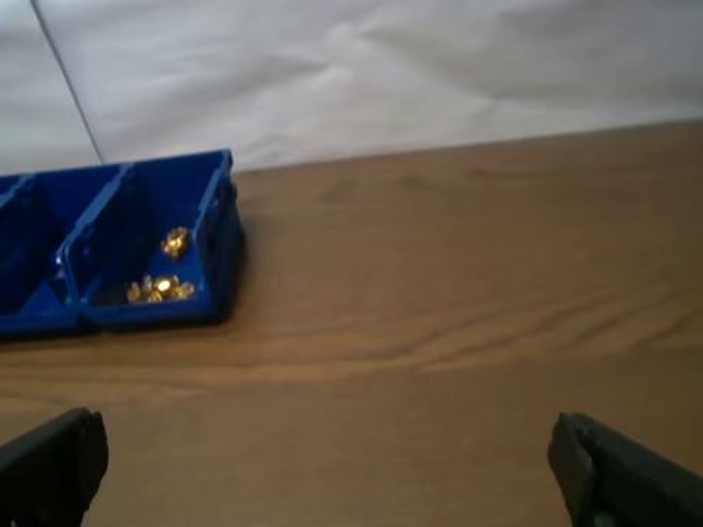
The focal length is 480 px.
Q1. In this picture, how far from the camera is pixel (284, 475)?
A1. The camera is separated from pixel (284, 475) by 10.5 inches.

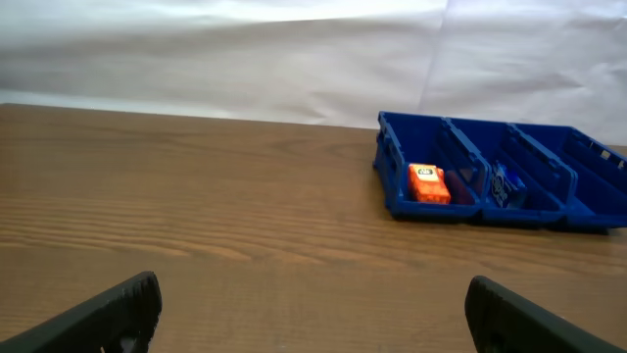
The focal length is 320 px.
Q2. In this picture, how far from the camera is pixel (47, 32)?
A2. The camera is separated from pixel (47, 32) by 21.0 inches.

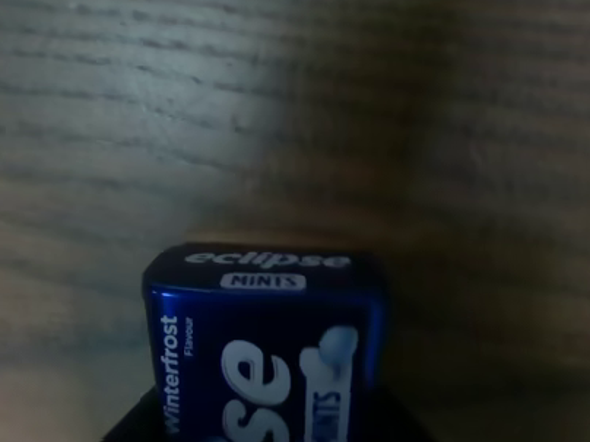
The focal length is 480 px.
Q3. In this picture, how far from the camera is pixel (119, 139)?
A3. The camera is separated from pixel (119, 139) by 3.5 inches.

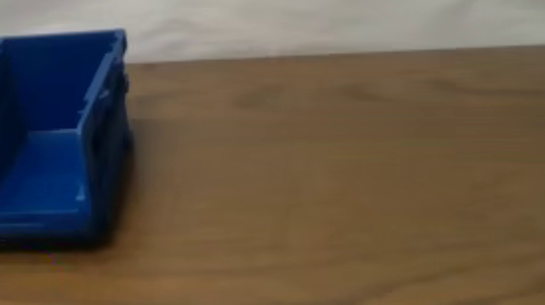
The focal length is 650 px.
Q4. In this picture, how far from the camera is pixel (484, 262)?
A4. The camera is separated from pixel (484, 262) by 14.7 inches.

